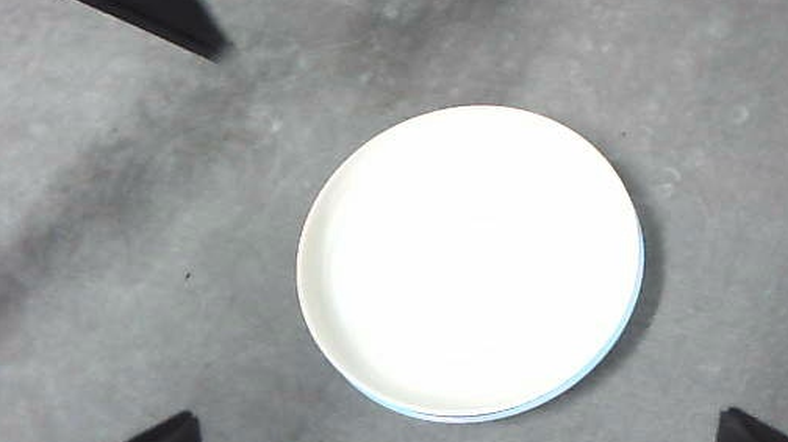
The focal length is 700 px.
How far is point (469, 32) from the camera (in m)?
0.54
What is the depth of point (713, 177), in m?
0.44
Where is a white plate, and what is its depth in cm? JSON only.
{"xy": [472, 261], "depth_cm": 44.0}
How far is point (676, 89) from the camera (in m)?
0.47
